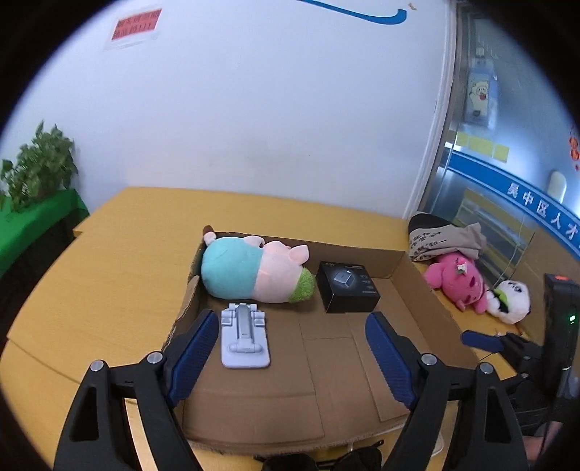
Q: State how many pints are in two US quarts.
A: Four pints
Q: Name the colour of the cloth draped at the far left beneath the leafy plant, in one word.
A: Green
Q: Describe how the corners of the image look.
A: The corners are dark and rounded off, as if seen through a wide-angle lens.
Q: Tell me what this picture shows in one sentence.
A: Two black robotic arms with blue parts reach toward an open cardboard box on a wooden table, with a soft toy, a black box and a pale plastic object inside it.
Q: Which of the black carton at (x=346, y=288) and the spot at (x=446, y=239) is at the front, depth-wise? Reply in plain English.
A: Between the spot at (x=446, y=239) and the black carton at (x=346, y=288), the nearer to the camera turns out to be the black carton.
